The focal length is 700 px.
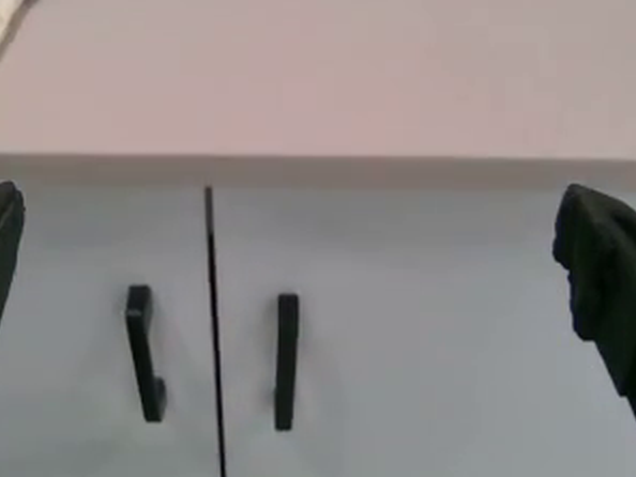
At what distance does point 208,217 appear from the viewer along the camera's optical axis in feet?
1.064

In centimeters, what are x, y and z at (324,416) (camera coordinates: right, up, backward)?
(0.2, -10.8, -43.2)

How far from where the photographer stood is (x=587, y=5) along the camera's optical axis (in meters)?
0.449

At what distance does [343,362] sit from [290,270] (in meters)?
0.076

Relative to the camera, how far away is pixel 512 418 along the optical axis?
0.439 meters

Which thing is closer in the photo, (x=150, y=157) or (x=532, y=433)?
(x=150, y=157)

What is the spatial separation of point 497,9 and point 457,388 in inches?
9.06

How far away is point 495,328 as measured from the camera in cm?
38.5

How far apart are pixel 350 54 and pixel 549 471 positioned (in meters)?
0.304

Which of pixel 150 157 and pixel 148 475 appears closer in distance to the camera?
pixel 150 157

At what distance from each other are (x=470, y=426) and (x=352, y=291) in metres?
0.141

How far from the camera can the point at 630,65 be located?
394 mm

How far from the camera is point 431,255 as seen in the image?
0.349 meters

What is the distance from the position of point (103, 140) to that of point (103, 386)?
0.159 metres

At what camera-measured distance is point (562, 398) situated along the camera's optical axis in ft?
1.407

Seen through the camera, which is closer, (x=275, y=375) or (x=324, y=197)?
(x=324, y=197)

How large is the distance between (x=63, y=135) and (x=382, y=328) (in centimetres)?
19.1

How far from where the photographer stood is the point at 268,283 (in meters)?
0.355

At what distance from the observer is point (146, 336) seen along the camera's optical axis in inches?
14.02

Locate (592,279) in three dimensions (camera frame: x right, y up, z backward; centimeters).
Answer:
(4.2, -0.6, -11.5)

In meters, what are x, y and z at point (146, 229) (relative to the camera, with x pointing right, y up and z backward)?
(-0.081, 0.004, -0.324)
